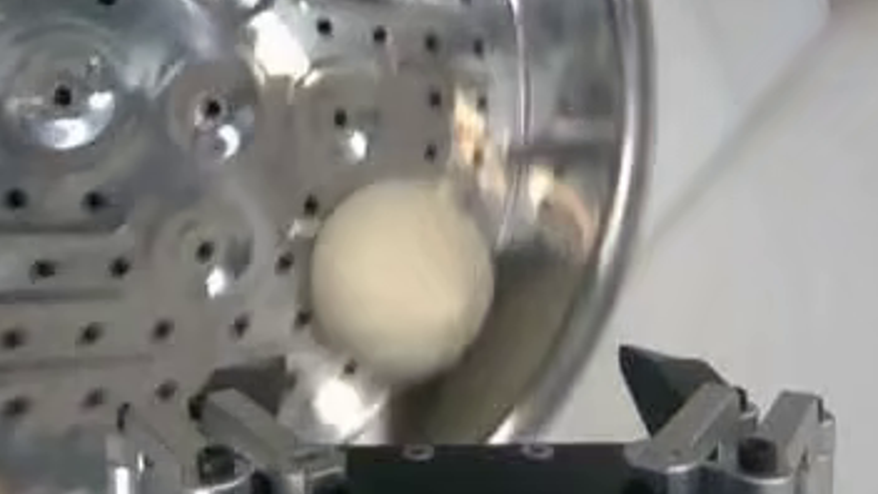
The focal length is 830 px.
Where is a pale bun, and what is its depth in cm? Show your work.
Pixel: (402, 278)
Edges: (401, 178), (401, 385)
Size in pixels = 385 - 178 = 207 px
Physical size ≈ 7.9 cm
Depth = focal length × physical size / size in pixels = 830 × 7.9 / 207 = 31.7 cm
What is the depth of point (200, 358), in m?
0.302
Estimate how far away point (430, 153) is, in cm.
34.8
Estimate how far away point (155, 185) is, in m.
0.287
